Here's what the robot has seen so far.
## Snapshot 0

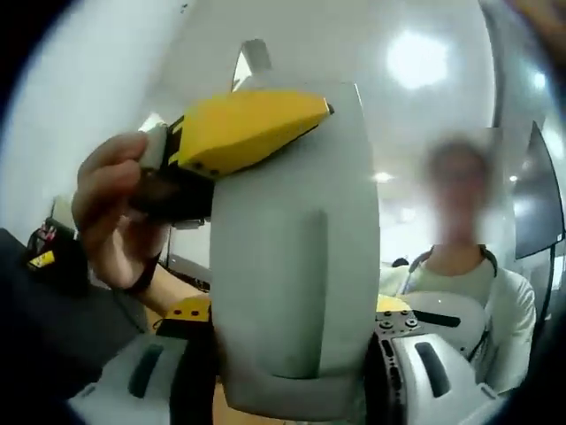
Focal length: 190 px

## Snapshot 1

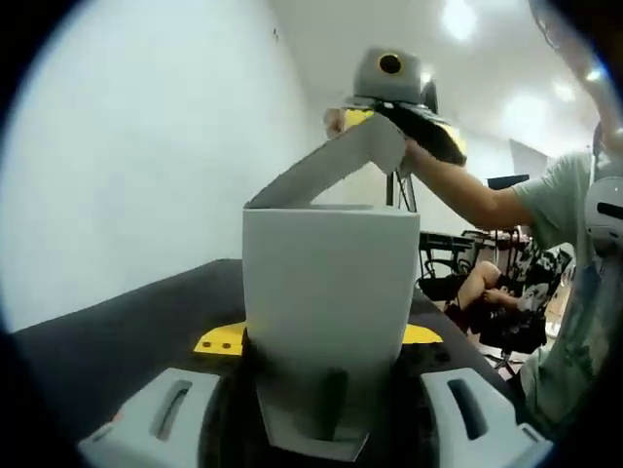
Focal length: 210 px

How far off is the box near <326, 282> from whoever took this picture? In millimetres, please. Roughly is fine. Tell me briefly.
75 millimeters.
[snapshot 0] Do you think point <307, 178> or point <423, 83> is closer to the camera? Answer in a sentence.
Point <307, 178> sits closer.
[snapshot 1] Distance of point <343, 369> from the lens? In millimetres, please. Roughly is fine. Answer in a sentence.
It's 76 millimeters away.
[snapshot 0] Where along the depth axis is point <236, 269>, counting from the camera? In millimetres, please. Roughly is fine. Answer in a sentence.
Point <236, 269> sits about 66 millimeters away.
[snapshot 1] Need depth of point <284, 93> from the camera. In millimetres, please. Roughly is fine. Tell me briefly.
Roughly 1369 millimeters.
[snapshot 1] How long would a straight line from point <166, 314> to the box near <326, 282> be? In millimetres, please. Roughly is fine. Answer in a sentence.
That's roughly 357 millimeters.
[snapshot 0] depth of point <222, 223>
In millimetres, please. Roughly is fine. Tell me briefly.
Around 69 millimeters.
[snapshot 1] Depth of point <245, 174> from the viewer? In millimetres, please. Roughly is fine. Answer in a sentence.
I'd say 951 millimeters.
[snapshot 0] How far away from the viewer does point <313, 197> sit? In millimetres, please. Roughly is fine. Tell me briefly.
Approximately 65 millimeters.
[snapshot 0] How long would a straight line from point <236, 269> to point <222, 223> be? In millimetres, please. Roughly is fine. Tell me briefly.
Roughly 18 millimeters.
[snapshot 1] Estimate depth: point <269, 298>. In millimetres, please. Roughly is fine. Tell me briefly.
Looks like 79 millimeters.
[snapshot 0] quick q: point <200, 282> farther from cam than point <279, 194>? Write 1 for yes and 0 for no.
1
